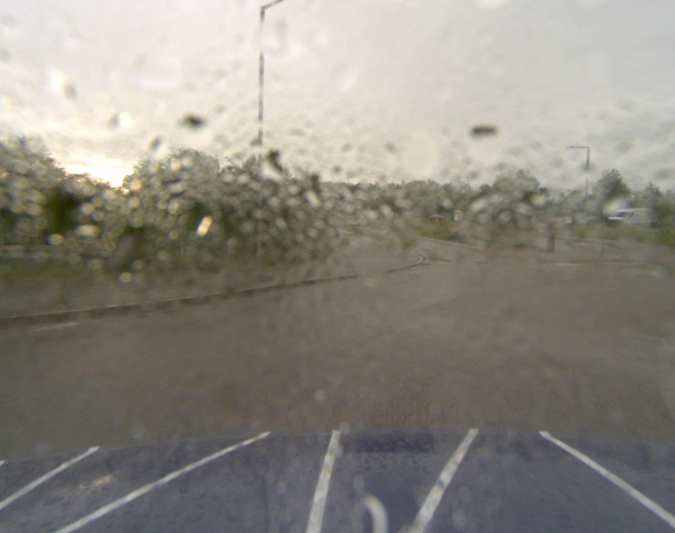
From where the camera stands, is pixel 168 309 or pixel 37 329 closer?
pixel 37 329

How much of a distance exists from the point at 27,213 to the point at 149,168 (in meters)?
7.84

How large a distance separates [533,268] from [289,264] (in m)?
10.5

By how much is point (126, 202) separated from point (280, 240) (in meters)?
10.4

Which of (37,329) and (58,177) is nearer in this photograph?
(37,329)

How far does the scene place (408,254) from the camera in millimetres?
20543

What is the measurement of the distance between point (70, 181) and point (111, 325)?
13899 millimetres

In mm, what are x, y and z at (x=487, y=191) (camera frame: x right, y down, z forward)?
(22623, -11475, 60279)

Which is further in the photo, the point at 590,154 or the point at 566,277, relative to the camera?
the point at 590,154

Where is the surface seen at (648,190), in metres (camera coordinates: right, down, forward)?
(41.72, -10.35, 53.55)

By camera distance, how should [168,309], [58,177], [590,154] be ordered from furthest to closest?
[590,154] > [58,177] > [168,309]

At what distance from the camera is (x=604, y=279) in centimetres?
1168

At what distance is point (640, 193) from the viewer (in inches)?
2064

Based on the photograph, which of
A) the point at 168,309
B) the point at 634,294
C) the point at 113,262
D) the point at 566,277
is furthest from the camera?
the point at 566,277

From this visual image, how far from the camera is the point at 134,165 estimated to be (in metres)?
24.0

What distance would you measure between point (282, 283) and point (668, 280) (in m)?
10.5

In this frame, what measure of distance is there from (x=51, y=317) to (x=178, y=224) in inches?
552

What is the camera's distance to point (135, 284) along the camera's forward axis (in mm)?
9958

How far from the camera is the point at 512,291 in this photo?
33.1ft

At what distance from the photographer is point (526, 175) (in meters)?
77.6

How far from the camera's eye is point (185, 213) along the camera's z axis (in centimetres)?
2009

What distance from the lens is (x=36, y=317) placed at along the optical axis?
22.7ft

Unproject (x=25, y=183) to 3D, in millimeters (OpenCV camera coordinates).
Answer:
(-12915, -3458, 16442)
